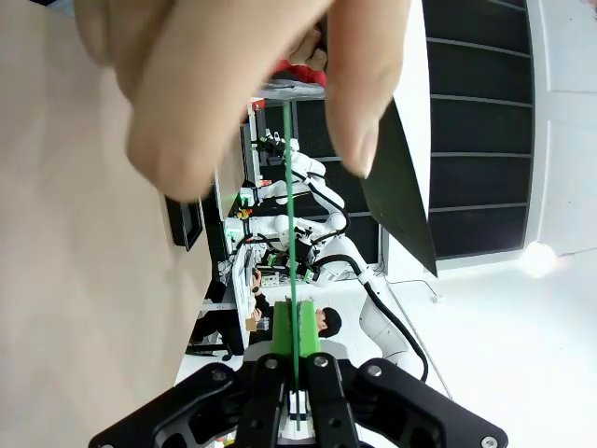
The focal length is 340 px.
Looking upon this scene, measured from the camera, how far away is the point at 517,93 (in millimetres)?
4276

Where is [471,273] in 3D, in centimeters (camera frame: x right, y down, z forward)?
(282.0, 72.9, 498.5)

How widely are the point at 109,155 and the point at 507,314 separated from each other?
16.170ft

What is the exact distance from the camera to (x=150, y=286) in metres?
0.508

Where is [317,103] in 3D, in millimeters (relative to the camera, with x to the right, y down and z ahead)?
(260, -1693, 4335)

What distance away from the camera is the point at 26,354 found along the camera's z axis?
0.665 feet

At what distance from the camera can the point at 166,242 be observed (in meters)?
0.603

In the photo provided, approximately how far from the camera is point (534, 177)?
4.758m

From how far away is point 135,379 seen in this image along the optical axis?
399 mm

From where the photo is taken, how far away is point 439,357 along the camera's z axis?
137.74 inches

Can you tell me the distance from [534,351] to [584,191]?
2.470 m

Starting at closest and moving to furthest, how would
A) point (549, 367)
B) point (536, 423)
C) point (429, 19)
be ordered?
1. point (536, 423)
2. point (549, 367)
3. point (429, 19)

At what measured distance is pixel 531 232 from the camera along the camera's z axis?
16.570 ft

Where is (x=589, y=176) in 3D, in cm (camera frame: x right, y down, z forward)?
(418.0, -75.0, 351.9)

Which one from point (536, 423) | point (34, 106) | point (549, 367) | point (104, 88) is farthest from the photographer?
point (549, 367)

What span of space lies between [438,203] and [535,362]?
9.018 ft

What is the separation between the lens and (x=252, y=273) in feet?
8.310

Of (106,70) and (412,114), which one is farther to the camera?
(412,114)

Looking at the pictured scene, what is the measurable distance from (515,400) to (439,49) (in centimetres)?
452.8

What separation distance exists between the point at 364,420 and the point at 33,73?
0.365 m

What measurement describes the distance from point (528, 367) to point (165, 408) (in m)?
4.303

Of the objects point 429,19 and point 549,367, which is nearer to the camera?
point 549,367

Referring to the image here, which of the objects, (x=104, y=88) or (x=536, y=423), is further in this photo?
(x=536, y=423)
